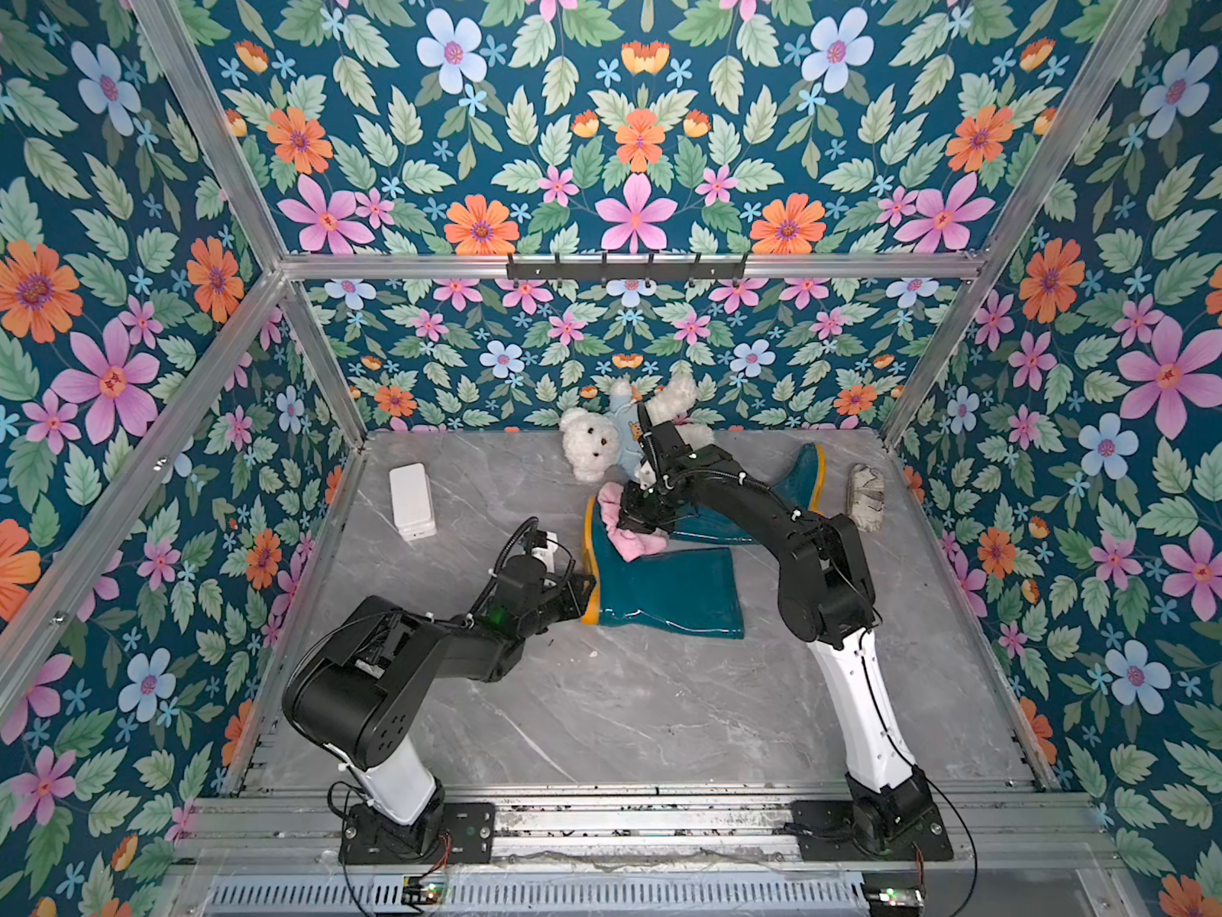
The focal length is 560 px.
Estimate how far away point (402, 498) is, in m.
1.057
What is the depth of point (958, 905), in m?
0.685
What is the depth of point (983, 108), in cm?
78.6
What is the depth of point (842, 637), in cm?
63.0
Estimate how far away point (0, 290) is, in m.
0.535
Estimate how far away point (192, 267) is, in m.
0.784
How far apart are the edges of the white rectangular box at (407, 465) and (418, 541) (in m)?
0.157
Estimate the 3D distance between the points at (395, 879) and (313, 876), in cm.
10.8
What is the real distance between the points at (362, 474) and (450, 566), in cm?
32.6
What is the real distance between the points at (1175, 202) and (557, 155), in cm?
77.3
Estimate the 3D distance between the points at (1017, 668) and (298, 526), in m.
1.279
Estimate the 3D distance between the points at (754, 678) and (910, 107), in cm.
86.2
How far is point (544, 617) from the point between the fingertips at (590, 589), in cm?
14.8
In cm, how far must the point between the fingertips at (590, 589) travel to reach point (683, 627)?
16.5
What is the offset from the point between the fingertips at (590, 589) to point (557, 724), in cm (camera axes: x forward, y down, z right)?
-9.2, 18.7, -4.9
